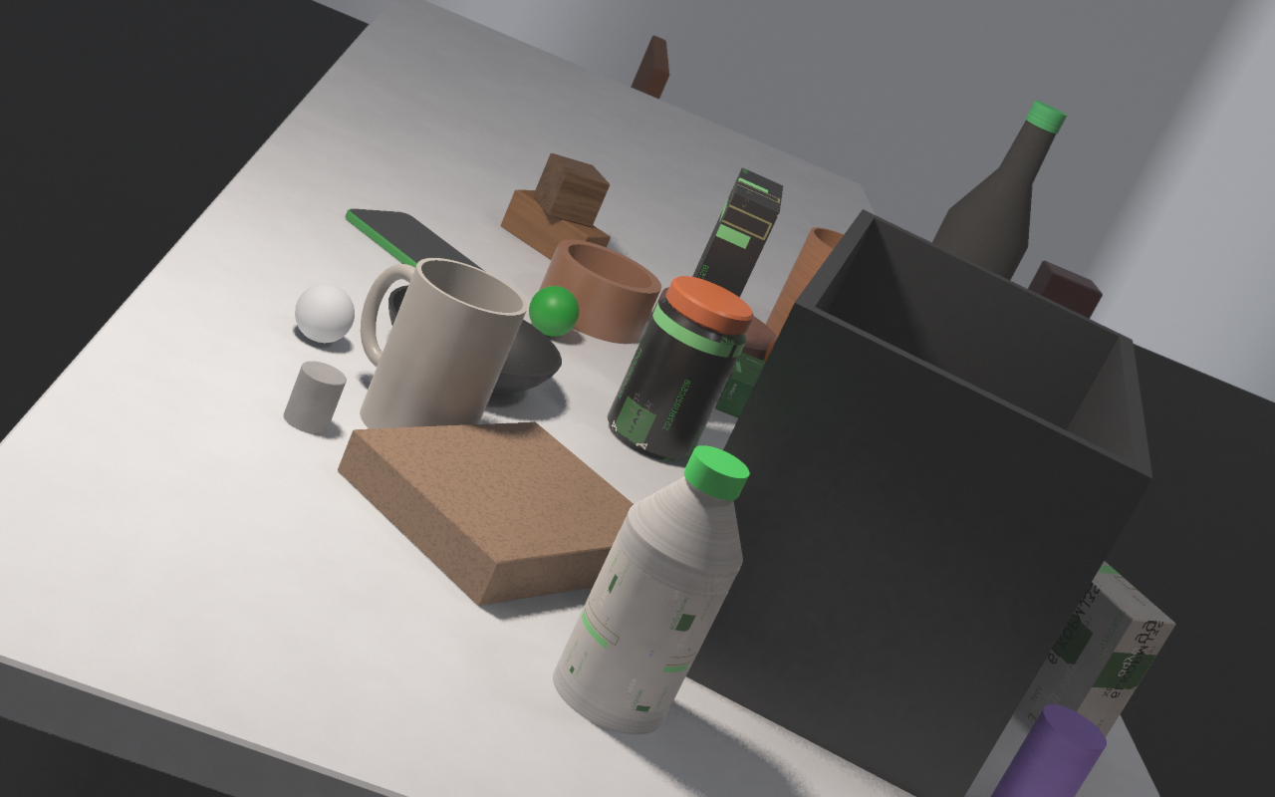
the cylinder at (315, 398) / the ball at (554, 311) distance:
34 cm
Distance (point (1084, 609), the bottle at (655, 598)):
34 cm
depth separation the bottle at (655, 598) to the ball at (554, 311):
48 cm
point (248, 243) distance from point (317, 398):
29 cm
the cylinder at (315, 398) or point (732, 379) in front:
the cylinder at (315, 398)
